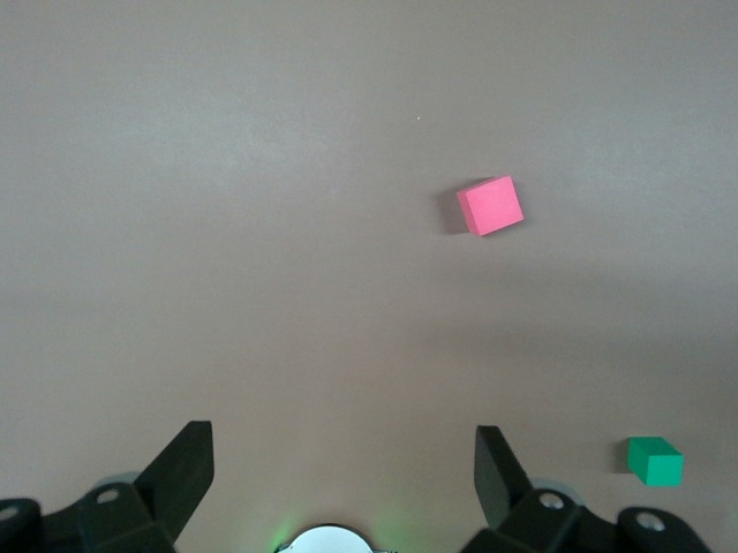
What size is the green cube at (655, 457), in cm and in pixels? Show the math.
True span ≈ 7.0 cm
Edge pixels: (655, 437), (655, 485)
Span in pixels = 485 − 437 = 48 px
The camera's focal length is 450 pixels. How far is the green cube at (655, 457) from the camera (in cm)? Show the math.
Distance = focal length × true span / span in pixels = 450 × 7.0 / 48 = 65.6 cm
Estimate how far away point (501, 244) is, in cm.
62.9
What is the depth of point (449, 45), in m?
0.581
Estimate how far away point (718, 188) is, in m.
0.611
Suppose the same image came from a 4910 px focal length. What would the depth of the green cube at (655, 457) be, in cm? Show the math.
Distance = focal length × true span / span in pixels = 4910 × 7.0 / 48 = 716.0 cm
